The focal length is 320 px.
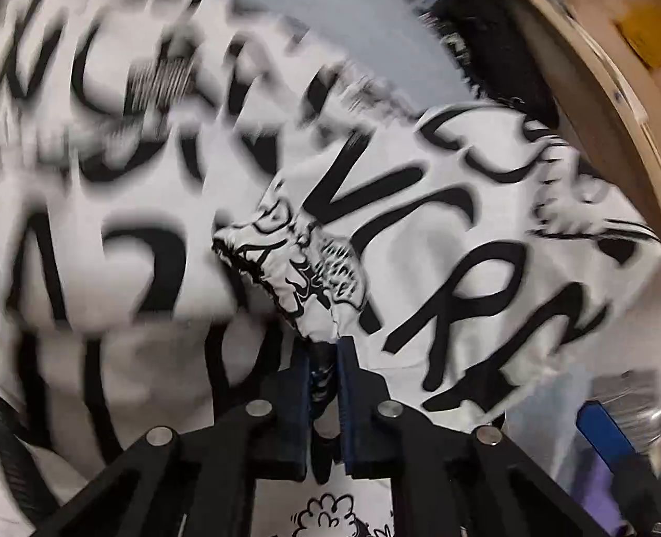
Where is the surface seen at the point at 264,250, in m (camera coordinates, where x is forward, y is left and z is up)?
(0.119, 0.025, 0.007)

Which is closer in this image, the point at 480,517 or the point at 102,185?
the point at 480,517

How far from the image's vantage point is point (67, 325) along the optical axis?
0.090 meters

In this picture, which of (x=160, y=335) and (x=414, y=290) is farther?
(x=414, y=290)

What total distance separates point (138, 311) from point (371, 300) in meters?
0.105

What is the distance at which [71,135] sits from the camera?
105 mm

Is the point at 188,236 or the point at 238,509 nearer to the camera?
the point at 238,509

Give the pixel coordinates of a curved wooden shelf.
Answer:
(595, 70)

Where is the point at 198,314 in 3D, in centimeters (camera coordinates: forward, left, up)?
(12.2, 5.4, -1.9)

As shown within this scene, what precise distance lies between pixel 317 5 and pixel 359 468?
15.47 inches

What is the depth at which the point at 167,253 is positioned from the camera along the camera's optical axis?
121mm

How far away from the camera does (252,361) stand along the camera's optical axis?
0.426ft

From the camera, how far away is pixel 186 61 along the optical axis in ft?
0.502

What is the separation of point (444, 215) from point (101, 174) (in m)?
0.174

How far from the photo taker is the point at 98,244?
10.5 centimetres

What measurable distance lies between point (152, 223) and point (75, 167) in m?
0.049

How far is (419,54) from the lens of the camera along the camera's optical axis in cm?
35.7

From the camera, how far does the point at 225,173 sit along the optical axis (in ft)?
0.483
